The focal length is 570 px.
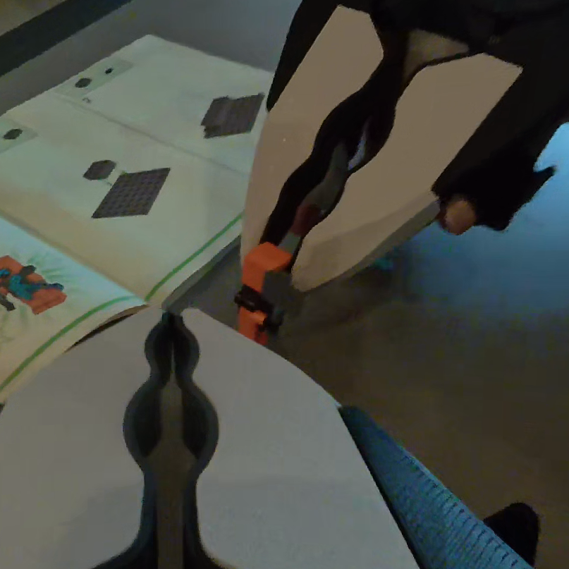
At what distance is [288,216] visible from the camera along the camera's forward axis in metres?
0.209

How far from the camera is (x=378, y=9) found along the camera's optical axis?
212mm

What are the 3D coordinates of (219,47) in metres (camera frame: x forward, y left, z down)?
(0.413, 0.050, -0.159)

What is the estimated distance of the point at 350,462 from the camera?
85 mm

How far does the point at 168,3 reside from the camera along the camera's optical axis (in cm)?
46.1

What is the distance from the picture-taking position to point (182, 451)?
0.630 ft

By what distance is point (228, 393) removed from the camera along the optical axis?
0.319 feet

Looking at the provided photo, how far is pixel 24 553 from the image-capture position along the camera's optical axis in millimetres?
61

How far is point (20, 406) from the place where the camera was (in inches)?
3.37

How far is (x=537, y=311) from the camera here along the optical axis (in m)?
0.257
